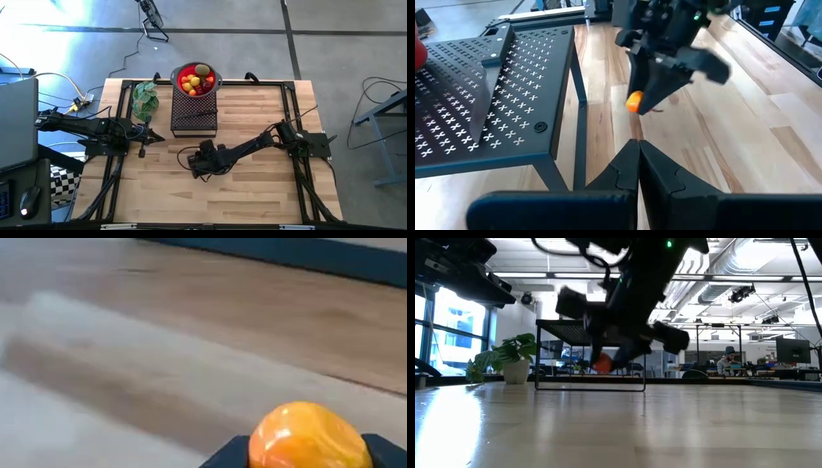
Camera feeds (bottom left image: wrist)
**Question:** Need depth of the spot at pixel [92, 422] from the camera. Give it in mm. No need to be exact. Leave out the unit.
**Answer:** 182

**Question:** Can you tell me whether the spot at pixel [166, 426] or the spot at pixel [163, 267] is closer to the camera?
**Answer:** spot at pixel [166, 426]

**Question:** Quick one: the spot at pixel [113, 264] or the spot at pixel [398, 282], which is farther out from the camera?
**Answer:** spot at pixel [113, 264]

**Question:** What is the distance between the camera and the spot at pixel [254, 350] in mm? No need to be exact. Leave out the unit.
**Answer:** 168

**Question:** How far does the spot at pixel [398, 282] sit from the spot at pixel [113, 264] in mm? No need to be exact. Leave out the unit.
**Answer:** 133

